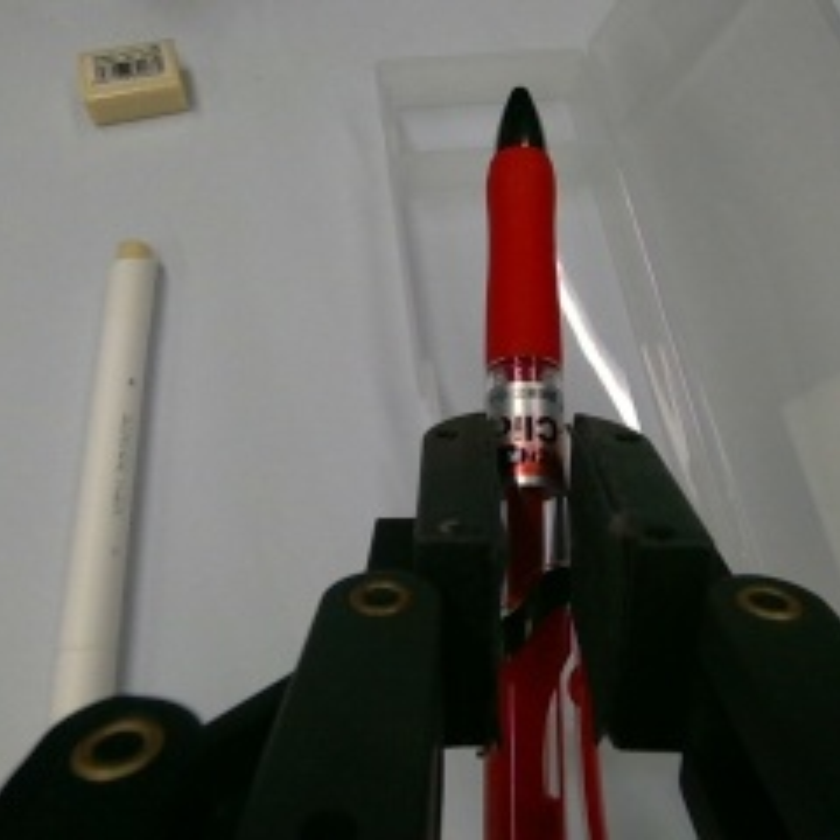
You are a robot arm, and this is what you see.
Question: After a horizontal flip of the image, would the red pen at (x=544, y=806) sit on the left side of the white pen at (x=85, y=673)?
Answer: yes

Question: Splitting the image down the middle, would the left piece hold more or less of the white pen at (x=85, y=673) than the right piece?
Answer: more

